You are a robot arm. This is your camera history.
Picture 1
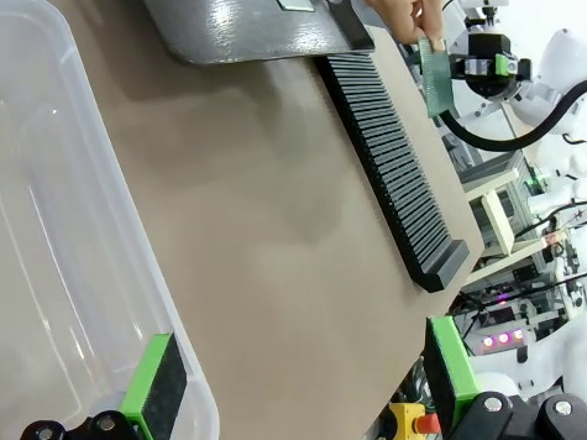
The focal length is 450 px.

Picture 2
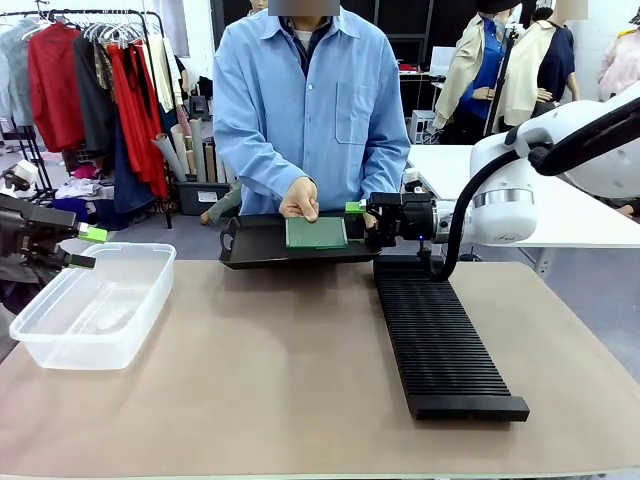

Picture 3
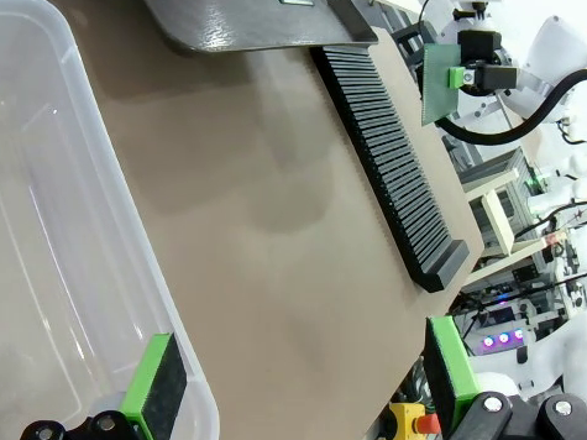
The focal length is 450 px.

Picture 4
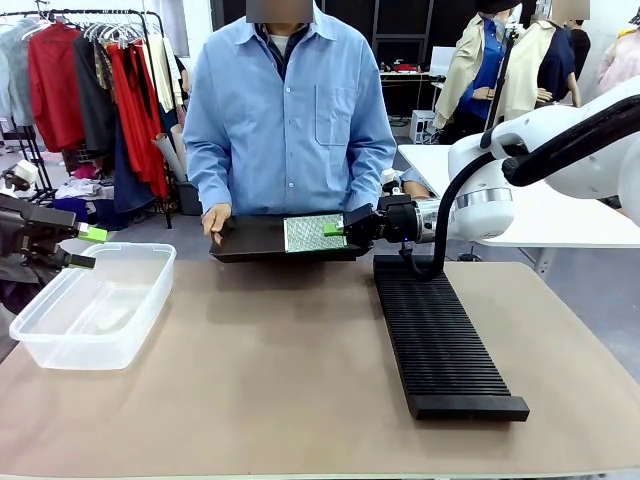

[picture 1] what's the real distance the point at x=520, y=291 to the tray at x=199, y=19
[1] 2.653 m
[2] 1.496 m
[1]
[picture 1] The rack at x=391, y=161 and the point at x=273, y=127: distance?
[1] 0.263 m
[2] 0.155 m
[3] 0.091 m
[1]
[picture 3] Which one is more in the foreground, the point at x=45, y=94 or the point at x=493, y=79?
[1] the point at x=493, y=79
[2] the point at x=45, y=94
[2]
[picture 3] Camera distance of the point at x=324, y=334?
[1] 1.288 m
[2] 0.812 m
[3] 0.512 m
[3]
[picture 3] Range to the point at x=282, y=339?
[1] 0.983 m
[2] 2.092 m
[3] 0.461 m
[3]
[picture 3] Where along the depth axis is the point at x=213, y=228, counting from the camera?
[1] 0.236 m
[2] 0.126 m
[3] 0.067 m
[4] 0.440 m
[4]
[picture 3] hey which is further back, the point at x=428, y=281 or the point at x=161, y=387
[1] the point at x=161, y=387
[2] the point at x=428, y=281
[2]
